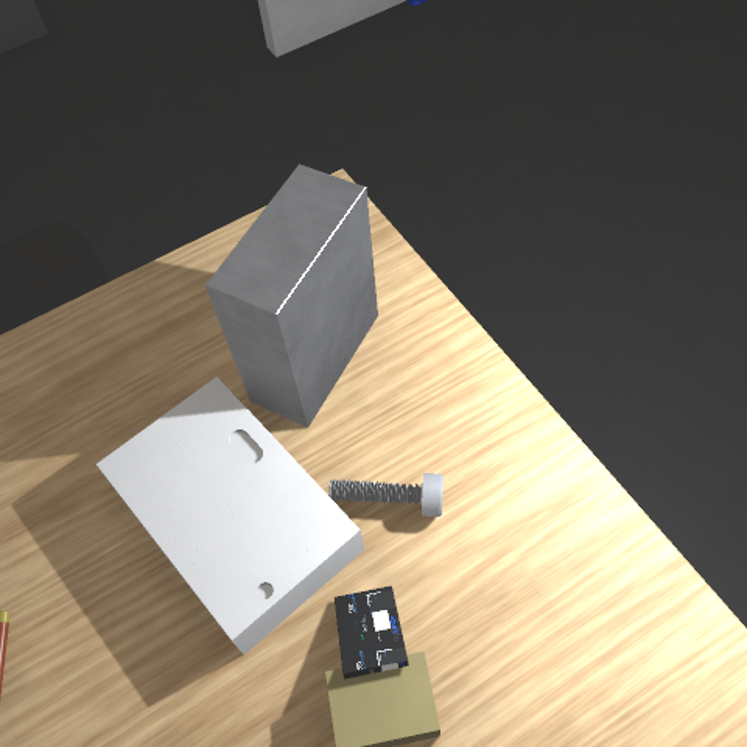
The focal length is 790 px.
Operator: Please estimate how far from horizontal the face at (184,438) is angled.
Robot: 0°
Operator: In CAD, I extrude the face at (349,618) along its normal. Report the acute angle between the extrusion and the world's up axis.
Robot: 32°
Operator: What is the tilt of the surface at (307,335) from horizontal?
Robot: 90°
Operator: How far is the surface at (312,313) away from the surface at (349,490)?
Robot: 16 centimeters
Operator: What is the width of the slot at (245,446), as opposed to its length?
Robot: 2 centimeters
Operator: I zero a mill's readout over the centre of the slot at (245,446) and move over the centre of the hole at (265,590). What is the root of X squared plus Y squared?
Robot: 13 centimeters
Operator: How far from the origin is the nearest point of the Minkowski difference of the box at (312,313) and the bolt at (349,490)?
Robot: 7 centimeters
